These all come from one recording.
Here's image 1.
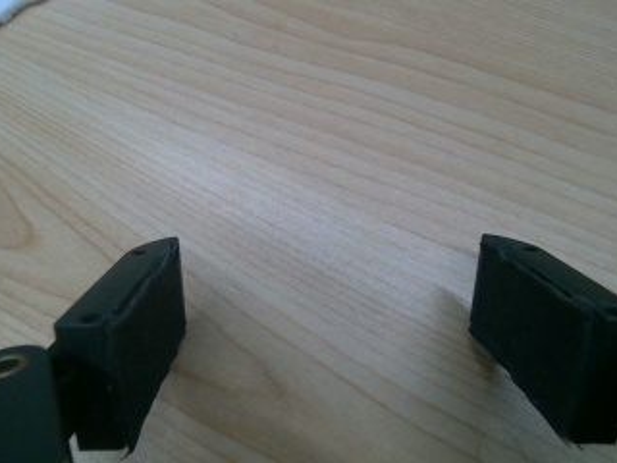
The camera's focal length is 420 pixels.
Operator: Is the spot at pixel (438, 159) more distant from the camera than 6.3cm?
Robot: Yes.
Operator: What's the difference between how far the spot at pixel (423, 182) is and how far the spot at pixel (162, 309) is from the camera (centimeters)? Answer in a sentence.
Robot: Measured from the camera, the spot at pixel (423, 182) sits behind the spot at pixel (162, 309) by 5.2cm.
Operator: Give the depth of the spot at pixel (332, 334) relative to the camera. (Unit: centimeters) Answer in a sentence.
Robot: Relative to the camera, the spot at pixel (332, 334) sits at a depth of 10.4cm.
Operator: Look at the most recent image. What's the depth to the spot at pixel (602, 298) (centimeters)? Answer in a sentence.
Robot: The camera's distance to the spot at pixel (602, 298) comes out to 6.5cm.
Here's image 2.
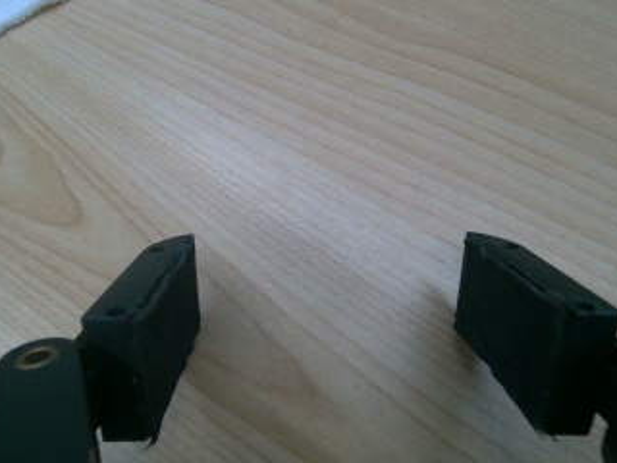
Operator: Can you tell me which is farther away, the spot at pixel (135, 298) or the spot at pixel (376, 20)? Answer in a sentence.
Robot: Between the spot at pixel (135, 298) and the spot at pixel (376, 20), the object deeper in the scene is the spot at pixel (376, 20).
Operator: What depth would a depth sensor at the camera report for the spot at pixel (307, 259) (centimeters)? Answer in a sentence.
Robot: Seen from the camera, the spot at pixel (307, 259) lies at a depth of 11.5cm.
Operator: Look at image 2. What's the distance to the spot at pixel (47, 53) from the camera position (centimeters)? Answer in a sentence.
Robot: The spot at pixel (47, 53) lies at roughly 14.9cm from the camera.
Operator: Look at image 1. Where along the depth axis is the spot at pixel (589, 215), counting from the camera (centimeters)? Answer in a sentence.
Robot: The depth of the spot at pixel (589, 215) is 12.4cm.
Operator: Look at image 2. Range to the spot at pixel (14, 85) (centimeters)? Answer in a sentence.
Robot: The camera sees the spot at pixel (14, 85) at a depth of 14.1cm.
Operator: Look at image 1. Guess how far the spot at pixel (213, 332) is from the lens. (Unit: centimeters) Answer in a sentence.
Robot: In camera coordinates, the spot at pixel (213, 332) has a depth of 10.3cm.
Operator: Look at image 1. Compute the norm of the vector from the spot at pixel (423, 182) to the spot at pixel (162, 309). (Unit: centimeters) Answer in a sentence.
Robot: The direct distance between the spot at pixel (423, 182) and the spot at pixel (162, 309) works out to 8.6cm.
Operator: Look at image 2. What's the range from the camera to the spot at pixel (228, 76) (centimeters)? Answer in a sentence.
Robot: The spot at pixel (228, 76) has a depth from the camera of 14.7cm.
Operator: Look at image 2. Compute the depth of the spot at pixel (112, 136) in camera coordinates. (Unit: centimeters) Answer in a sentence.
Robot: The spot at pixel (112, 136) has a depth from the camera of 13.2cm.
